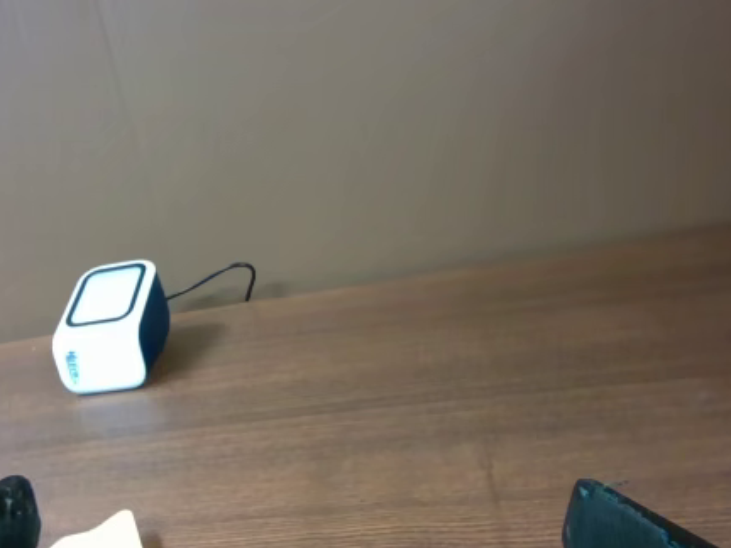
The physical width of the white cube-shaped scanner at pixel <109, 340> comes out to 4.2 in.
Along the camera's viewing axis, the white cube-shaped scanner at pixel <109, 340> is 19.7 in out.
